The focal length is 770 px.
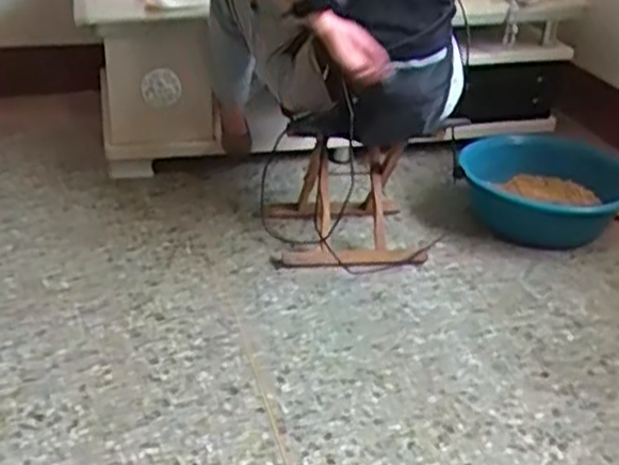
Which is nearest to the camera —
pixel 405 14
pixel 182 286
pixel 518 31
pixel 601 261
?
pixel 405 14

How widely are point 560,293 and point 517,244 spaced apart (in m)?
0.196

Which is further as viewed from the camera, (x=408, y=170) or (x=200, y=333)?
(x=408, y=170)

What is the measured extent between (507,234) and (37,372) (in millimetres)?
1054

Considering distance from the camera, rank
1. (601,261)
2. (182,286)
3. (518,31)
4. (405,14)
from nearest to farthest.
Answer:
(405,14)
(182,286)
(601,261)
(518,31)

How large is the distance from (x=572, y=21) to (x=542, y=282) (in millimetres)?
863

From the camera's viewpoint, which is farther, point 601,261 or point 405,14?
point 601,261

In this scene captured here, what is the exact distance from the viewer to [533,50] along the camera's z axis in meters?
2.098

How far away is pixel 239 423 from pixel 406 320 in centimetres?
43.0

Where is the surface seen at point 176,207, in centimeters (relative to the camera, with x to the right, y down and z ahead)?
(-33.3, -6.3, 190.8)

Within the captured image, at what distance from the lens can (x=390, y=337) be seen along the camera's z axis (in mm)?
1436

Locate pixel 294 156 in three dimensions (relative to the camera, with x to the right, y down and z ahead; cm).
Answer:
(-3.9, -19.6, 197.2)

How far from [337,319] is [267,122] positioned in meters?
0.698

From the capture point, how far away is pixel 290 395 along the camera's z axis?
50.56 inches

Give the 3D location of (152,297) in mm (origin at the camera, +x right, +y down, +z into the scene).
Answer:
(-310, 128, 1507)

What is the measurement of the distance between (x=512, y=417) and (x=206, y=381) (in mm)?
513

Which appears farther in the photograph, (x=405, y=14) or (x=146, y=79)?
(x=146, y=79)

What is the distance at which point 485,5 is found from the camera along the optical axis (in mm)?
2091

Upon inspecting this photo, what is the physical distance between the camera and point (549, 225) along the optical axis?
5.775 ft

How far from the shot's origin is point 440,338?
1454mm

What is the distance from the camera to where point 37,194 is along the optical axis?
175.6 centimetres

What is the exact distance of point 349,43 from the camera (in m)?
1.303

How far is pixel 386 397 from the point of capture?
4.227ft
